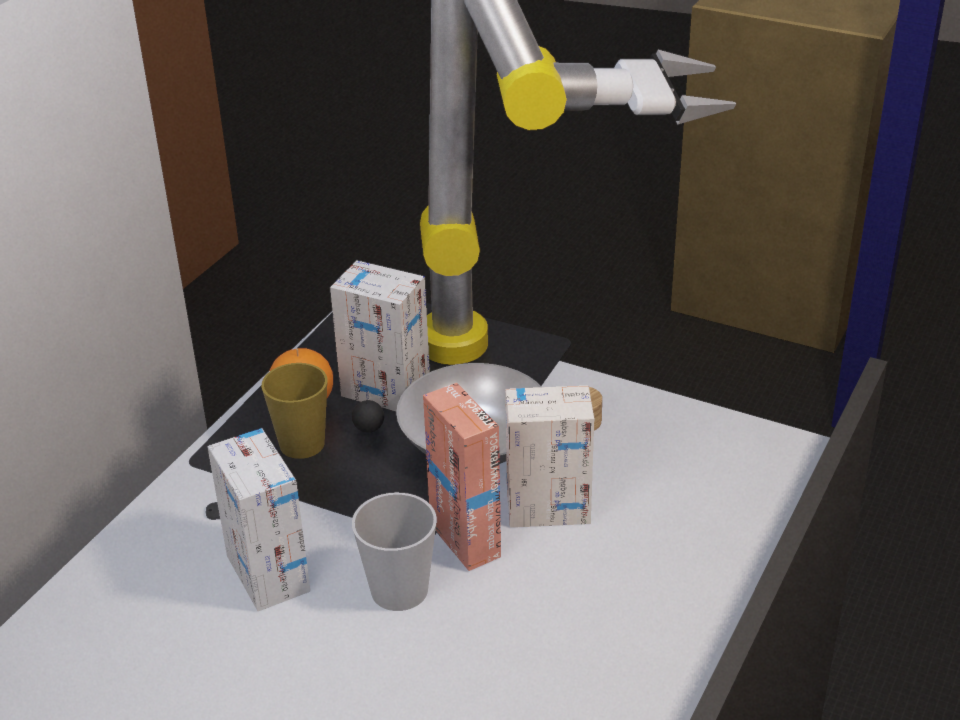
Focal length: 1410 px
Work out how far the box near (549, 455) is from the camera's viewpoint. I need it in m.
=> 1.53 m
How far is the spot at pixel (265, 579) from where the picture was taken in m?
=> 1.47 m
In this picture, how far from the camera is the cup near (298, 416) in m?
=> 1.65 m
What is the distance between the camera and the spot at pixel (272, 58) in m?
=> 4.48 m
